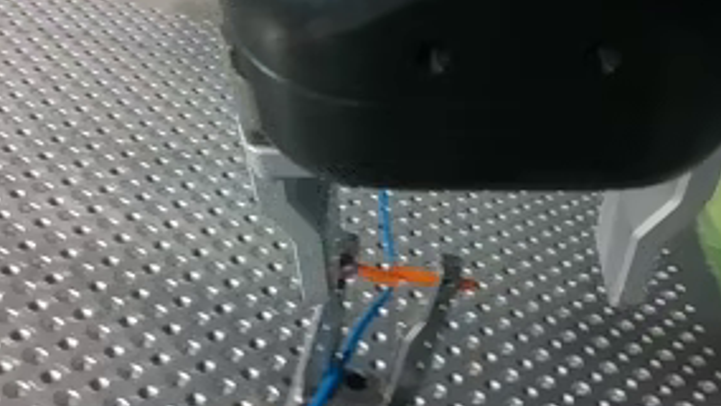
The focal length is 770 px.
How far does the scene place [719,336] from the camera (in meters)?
0.46

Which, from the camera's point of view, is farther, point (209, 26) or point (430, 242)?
point (209, 26)

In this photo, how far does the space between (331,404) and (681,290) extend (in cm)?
37.1

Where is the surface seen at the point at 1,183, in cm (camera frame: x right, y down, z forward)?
(-19.4, -1.0, 43.8)

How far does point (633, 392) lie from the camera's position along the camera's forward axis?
1.318 feet

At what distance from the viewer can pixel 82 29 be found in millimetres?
610

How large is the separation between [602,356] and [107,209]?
28.6 centimetres

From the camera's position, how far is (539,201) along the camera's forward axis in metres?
0.55

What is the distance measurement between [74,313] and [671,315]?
0.34 m

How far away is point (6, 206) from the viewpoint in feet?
1.38

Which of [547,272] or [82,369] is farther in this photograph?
[547,272]

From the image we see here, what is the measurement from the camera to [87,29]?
2.007 feet

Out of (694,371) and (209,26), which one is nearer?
(694,371)

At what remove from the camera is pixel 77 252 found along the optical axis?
1.323ft

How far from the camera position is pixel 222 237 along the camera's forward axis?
0.44 metres

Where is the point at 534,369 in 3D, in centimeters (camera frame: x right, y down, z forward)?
(9.2, 8.8, 40.0)

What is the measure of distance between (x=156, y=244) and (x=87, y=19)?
0.921ft

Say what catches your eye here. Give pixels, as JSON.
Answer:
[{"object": "orange clip", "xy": [397, 280]}]
